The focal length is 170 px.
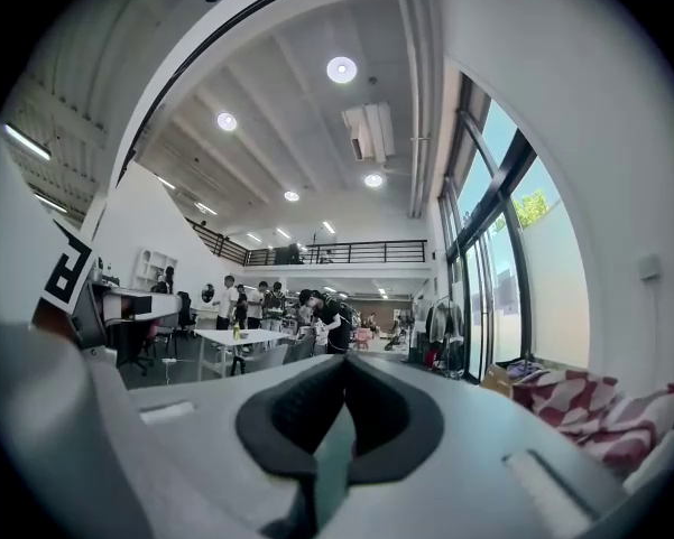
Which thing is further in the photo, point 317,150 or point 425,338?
point 317,150

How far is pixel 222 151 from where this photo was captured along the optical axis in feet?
13.649

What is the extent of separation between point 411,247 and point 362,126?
11.942ft

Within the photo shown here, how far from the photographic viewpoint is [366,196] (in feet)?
18.696

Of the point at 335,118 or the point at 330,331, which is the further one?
the point at 335,118

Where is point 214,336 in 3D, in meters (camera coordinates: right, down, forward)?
(-1.199, 0.648, 1.401)

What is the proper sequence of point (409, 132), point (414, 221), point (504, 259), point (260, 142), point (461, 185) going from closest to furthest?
point (504, 259) → point (461, 185) → point (409, 132) → point (260, 142) → point (414, 221)

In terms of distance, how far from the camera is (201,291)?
3.965m

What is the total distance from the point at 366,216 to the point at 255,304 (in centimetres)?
430.4

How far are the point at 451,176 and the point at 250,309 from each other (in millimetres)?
5726

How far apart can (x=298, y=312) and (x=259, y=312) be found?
99.3cm

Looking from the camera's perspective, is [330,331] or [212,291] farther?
[212,291]

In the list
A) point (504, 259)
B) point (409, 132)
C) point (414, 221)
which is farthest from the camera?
point (414, 221)

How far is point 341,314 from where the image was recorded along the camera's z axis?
203.0 cm

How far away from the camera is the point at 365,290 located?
603.0cm

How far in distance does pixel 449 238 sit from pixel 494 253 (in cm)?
213.0

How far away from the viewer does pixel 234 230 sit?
6.428 m

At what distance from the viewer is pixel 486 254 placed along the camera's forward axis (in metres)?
1.912

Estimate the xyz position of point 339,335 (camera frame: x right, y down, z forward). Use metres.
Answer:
(0.023, 0.797, 1.960)

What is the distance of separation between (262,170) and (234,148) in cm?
120.2

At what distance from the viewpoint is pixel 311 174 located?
5274mm

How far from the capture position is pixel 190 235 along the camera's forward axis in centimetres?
365.5

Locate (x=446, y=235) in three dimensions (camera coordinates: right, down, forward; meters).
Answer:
(2.771, -0.867, 3.781)
